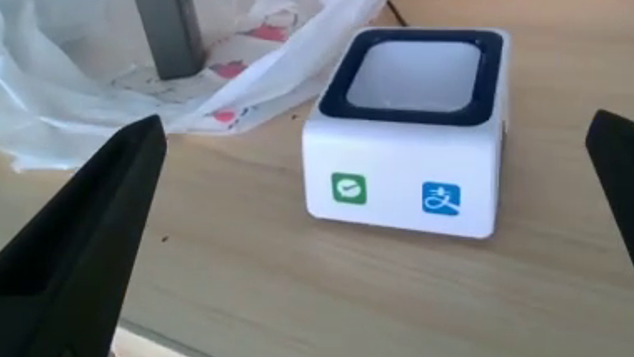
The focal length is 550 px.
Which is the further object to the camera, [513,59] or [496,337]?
[513,59]

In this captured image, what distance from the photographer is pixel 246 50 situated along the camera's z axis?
515mm

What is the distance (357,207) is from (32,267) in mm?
209

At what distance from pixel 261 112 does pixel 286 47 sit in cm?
5.0

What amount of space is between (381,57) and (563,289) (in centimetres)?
15.7

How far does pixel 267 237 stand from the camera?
30.7 centimetres

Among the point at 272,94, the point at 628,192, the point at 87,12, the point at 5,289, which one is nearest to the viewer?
the point at 5,289

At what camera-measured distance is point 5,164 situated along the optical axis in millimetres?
426

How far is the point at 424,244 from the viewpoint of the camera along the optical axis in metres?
0.283

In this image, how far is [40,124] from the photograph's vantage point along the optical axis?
40.5 centimetres

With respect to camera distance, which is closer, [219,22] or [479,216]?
[479,216]

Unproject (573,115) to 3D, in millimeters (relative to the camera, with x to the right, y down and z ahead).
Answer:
(172, -42, 357)

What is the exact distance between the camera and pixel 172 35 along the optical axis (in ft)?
1.549

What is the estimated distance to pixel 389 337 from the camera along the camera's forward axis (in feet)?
0.797

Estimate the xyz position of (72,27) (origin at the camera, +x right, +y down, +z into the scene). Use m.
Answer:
(-0.226, -0.141, 0.514)

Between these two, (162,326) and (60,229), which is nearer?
(60,229)

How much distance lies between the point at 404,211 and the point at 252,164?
0.426ft

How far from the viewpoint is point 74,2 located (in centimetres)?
51.2

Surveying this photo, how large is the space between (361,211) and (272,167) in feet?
0.313

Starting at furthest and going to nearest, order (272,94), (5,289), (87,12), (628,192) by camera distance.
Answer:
1. (87,12)
2. (272,94)
3. (628,192)
4. (5,289)

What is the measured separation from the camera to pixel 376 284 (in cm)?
26.8

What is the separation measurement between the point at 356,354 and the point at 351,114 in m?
0.114

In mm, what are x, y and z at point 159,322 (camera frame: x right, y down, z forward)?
(-76, 70, 273)
